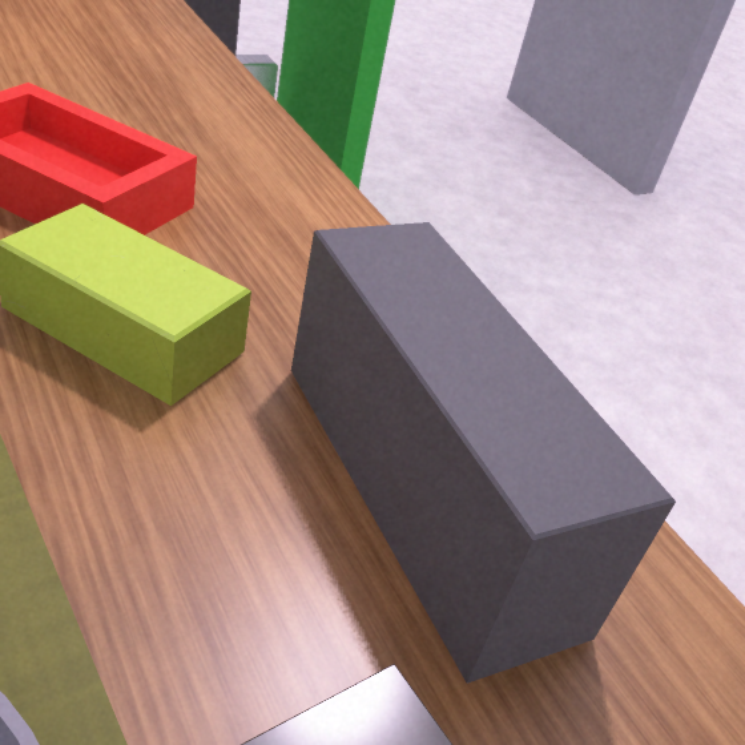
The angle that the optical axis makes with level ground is 38 degrees.
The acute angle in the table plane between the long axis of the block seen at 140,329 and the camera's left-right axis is 31 degrees.
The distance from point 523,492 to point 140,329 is 5 in.
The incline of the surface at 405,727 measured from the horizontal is 0 degrees.
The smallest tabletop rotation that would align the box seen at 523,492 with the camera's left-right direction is 65 degrees.
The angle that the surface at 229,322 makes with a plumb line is 0 degrees.
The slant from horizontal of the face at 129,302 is 1 degree.
